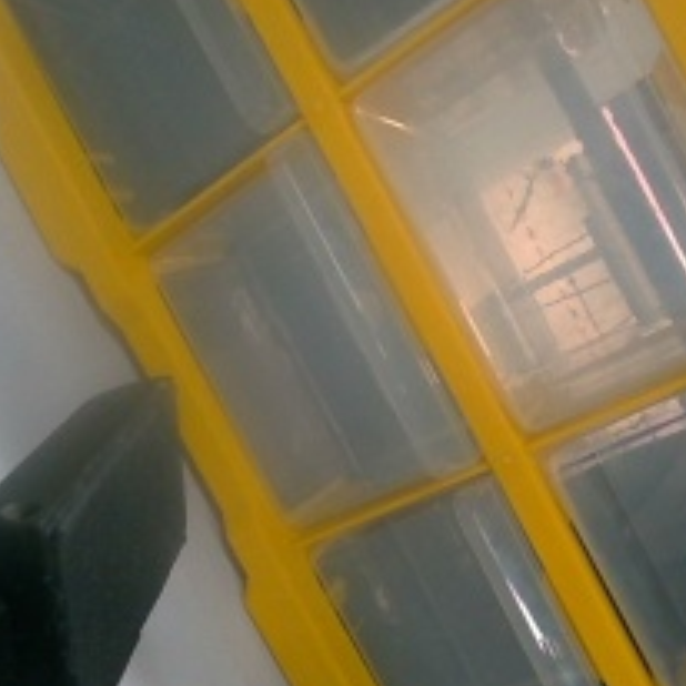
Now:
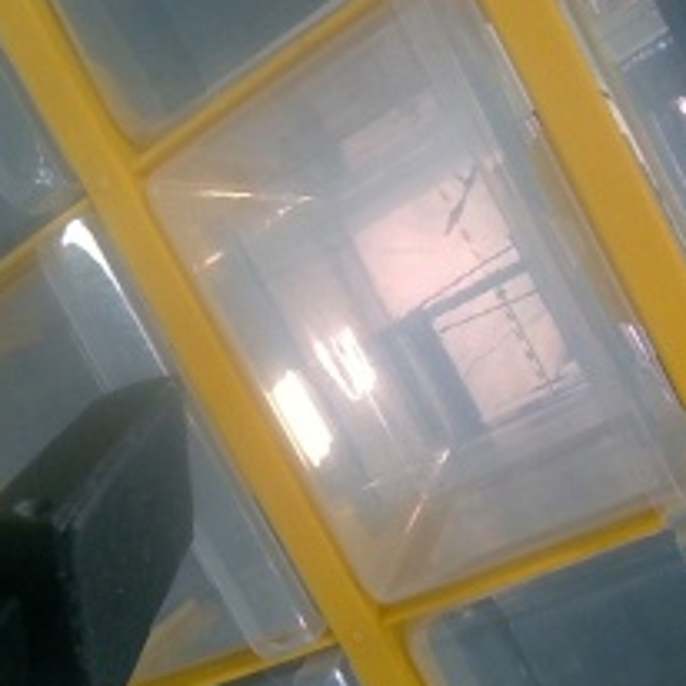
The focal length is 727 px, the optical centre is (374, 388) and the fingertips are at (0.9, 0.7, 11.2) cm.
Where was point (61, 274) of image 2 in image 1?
[283, 180]
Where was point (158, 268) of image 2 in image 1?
[360, 176]
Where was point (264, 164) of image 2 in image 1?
[418, 107]
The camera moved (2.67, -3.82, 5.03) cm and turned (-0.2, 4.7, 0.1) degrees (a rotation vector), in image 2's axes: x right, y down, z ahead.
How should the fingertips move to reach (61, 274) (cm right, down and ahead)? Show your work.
Same point in image 1: (283, 180)
Lens distortion: small
With the camera's turn undone = (283, 180) rotated by (0.2, -4.7, -0.1) degrees = (221, 175)
Shift in x = 221 - 61 = 160 px
Pixels from centre = 221 - 374 = -153 px
Depth = (focal length · move right - pixels from centre · move ahead) / shift = (727 · 2.67 - (-153) · 5.03) / 160 = (1941.09 - (-769.59)) / 160 = 2710.68 / 160 = 16.9 cm
Right of the camera = (x - centre x) · depth / focal length = (61 - 374) · 16.9 / 727 = -7.3 cm
Down from the camera = (y - centre y) · depth / focal length = (274 - 388) · 16.9 / 727 = -2.7 cm
From the fingertips = (right, down, depth) - fingertips = (-7.3, -2.7, 16.9) - (0.9, 0.7, 11.2) = (-8.2, -3.4, 5.7) cm
Between the fingers? no
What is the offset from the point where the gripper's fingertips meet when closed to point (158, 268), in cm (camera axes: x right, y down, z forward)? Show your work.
Same point in image 1: (360, 176)
Lens distortion: small
With the camera's turn undone = (360, 176) rotated by (0.2, -4.7, -0.1) degrees = (300, 172)
Shift in x = 300 - 158 = 142 px
Pixels from centre = 300 - 374 = -74 px
Depth = (focal length · move right - pixels from centre · move ahead) / shift = (727 · 2.67 - (-74) · 5.03) / 142 = (1941.09 - (-372.22)) / 142 = 2313.31 / 142 = 16.3 cm
Right of the camera = (x - centre x) · depth / focal length = (158 - 374) · 16.3 / 727 = -4.8 cm
Down from the camera = (y - centre y) · depth / focal length = (268 - 388) · 16.3 / 727 = -2.7 cm
From the fingertips = (right, down, depth) - fingertips = (-4.8, -2.7, 16.3) - (0.9, 0.7, 11.2) = (-5.7, -3.4, 5.1) cm
Between the fingers? no
